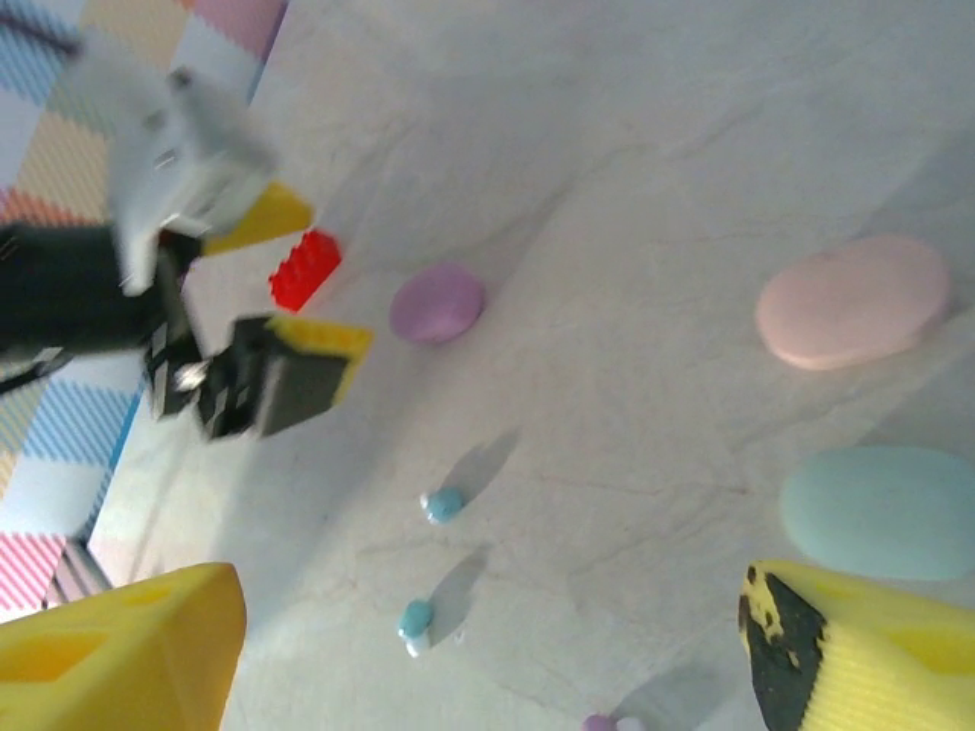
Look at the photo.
Determine the left-right offset of the red brick from the fingertips. (Unit: centimeters) Left 13.9 cm.
How far do I shift left or right to line up with the mint case located at column 884, row 510, in centimeters? Right 12.5 cm.
In the direction the gripper is pointing, how far off is the pink case located at column 853, row 300, in centimeters? About 12.8 cm.
